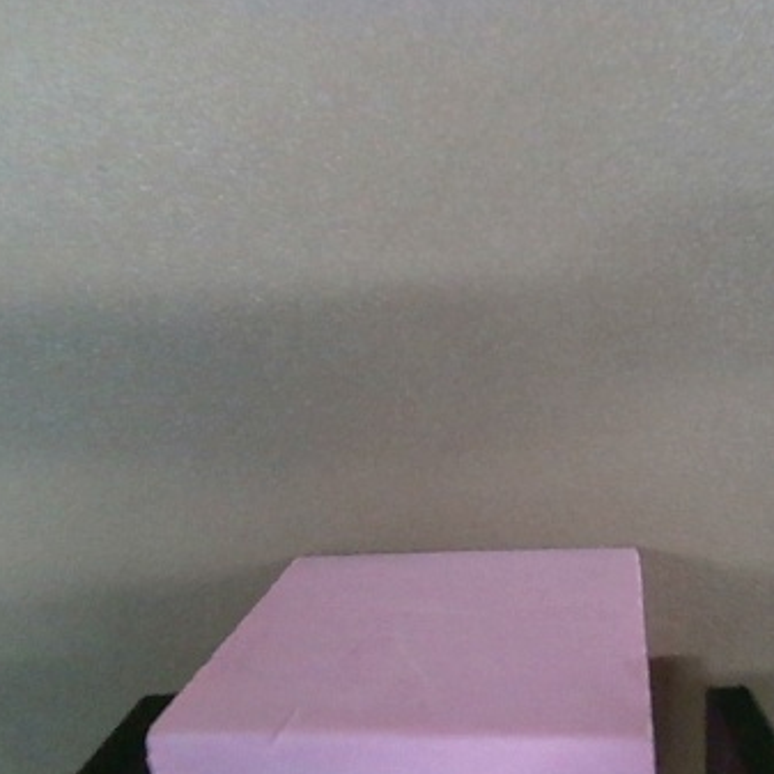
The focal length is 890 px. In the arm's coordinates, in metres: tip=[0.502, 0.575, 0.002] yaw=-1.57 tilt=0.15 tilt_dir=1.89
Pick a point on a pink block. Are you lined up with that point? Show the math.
Pink block: pixel (409, 745)
Going straight down, the gripper lands at: (453, 701)
Error right in the image ~ 0.007 m (measured in the arm's xy plane; from this camera angle, the point appears left of the landing spot)
Error up in the image ~ 0.027 m (measured in the arm's xy plane; from this camera angle, the point appears below the landing spot)
Image right, in the arm's axes = (cos(yaw), sin(yaw)) = (cos(-1.57), sin(-1.57)) = (0.001, -1.000)
Image up, in the arm's axes = (-sin(yaw), cos(yaw)) = (1.000, 0.001)
Move = error right * image right + error up * image up = 0.007 * (0.001, -1.000) + 0.027 * (1.000, 0.001) = (0.027, -0.007) m
Target = tip + move = (0.502, 0.575) + (0.027, -0.007) = (0.529, 0.568) m
Distance to move = sqrt(0.027**2 + (-0.007)**2) = 0.028 m
Lined up (within 0.02 m)? 0.028 >= 0.02, so no
